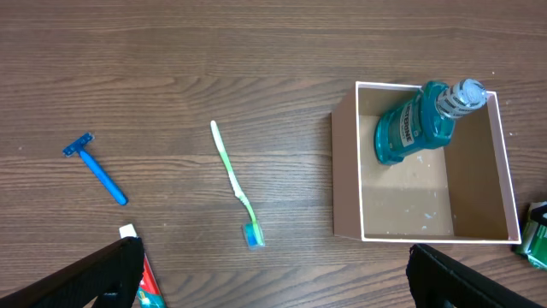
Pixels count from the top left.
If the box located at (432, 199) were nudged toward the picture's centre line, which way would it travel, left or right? Left.
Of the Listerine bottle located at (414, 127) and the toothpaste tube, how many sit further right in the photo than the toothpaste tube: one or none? One.
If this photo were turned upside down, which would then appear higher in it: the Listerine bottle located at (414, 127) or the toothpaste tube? The toothpaste tube.
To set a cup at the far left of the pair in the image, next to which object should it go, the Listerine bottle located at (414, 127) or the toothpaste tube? The toothpaste tube.
